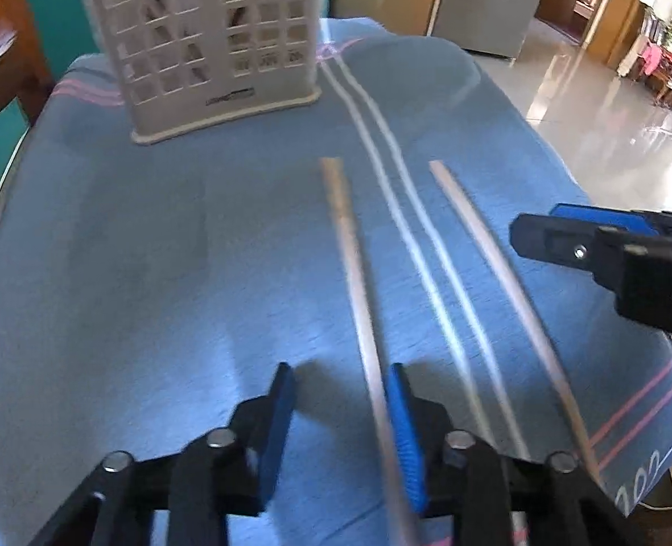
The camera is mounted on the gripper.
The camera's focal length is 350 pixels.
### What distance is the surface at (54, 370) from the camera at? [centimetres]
10.9cm.

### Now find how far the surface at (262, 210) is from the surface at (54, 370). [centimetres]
Estimated: 12.3cm.

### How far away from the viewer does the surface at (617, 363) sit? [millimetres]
Maybe 130mm.

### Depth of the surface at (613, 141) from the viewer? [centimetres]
The surface at (613, 141) sits about 136.0cm away.

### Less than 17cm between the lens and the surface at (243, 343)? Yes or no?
Yes.

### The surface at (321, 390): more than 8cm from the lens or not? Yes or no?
Yes.

